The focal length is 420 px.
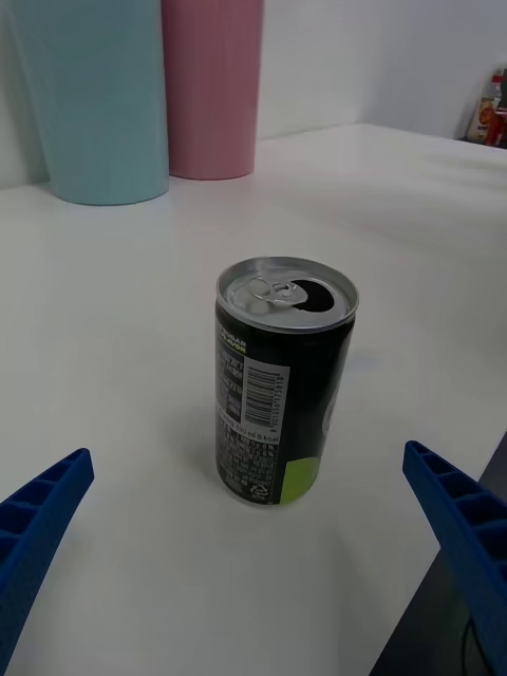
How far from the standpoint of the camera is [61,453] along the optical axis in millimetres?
212

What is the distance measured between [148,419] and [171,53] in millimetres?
492

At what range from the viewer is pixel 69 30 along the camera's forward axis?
0.397 meters

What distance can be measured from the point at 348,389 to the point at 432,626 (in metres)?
0.130

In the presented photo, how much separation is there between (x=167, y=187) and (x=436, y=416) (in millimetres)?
455

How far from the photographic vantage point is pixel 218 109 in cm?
55.0

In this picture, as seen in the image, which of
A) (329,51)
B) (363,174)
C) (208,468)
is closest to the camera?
(208,468)

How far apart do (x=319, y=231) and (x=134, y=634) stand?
408mm

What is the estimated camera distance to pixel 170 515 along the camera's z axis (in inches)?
7.39

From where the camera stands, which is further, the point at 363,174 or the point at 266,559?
the point at 363,174

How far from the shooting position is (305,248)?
427 millimetres

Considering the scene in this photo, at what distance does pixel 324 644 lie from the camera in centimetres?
15.0

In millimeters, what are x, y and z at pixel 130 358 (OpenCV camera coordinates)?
(-80, 12, 275)

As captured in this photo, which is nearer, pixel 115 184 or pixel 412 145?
pixel 115 184

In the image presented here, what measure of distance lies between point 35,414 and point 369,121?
1122mm

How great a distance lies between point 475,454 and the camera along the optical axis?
22.3 centimetres

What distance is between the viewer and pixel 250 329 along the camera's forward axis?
13.7 centimetres

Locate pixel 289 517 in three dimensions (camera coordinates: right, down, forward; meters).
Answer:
(0.017, 0.081, 0.190)

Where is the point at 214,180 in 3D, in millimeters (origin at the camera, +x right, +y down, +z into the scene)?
(-54, -234, 606)

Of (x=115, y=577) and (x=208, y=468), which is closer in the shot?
(x=115, y=577)

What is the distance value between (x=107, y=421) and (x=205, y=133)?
46.9cm

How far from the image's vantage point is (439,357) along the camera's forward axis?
290 millimetres

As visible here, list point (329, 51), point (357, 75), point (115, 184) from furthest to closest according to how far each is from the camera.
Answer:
point (357, 75)
point (329, 51)
point (115, 184)
